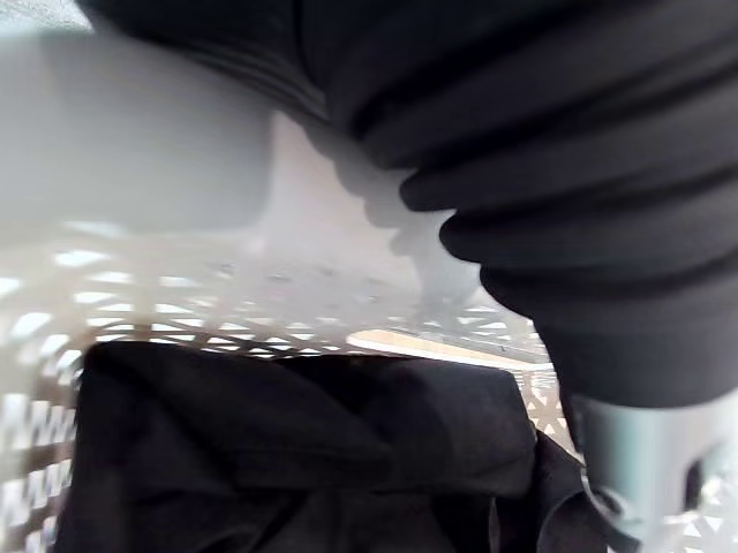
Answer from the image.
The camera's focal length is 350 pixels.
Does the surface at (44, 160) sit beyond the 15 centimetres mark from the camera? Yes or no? no
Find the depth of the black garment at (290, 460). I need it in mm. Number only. 131
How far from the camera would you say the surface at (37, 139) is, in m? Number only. 0.062
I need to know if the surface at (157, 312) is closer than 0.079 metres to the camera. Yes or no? no
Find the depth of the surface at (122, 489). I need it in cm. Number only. 10.6
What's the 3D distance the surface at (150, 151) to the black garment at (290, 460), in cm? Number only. 11.3
